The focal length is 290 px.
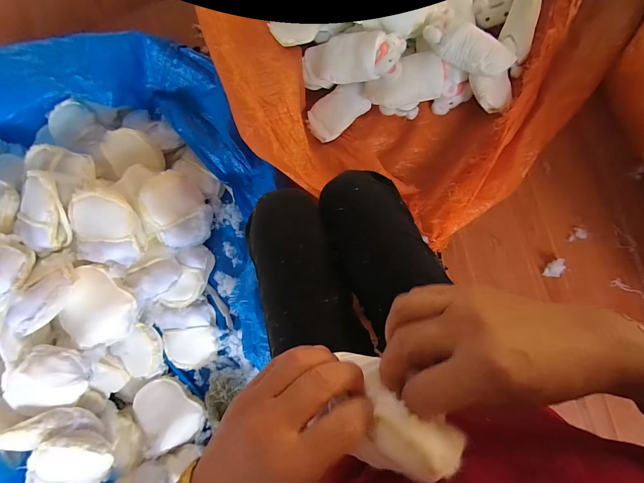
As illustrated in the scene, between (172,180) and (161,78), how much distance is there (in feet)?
0.916

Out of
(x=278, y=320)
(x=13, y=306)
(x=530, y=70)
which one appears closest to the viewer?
(x=278, y=320)

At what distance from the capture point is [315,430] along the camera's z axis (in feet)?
0.524

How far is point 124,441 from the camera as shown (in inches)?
28.56

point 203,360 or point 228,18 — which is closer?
point 228,18

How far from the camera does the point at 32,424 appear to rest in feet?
1.971

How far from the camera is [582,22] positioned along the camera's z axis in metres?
0.714

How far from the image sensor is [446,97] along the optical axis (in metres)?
0.705

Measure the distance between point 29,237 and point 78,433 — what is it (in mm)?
429

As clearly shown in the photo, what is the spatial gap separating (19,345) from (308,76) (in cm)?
88.7

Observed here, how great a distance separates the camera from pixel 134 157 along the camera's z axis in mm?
719

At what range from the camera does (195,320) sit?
29.93 inches

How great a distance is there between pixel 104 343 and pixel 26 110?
0.705m

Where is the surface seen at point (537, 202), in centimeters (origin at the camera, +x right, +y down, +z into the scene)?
(52.7, -9.5, 72.2)

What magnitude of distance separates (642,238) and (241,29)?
42.22 inches

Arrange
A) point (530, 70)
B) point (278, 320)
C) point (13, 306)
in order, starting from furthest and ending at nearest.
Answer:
point (530, 70)
point (13, 306)
point (278, 320)

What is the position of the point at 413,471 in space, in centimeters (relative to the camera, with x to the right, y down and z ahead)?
(5.1, 12.7, 16.2)

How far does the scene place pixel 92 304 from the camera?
0.639 m

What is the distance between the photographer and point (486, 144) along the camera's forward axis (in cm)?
67.4

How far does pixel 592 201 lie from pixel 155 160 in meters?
1.079

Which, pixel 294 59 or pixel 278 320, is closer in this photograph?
pixel 278 320

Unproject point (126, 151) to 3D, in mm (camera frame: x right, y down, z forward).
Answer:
(-473, -217, 713)

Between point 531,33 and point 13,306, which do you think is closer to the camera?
point 13,306
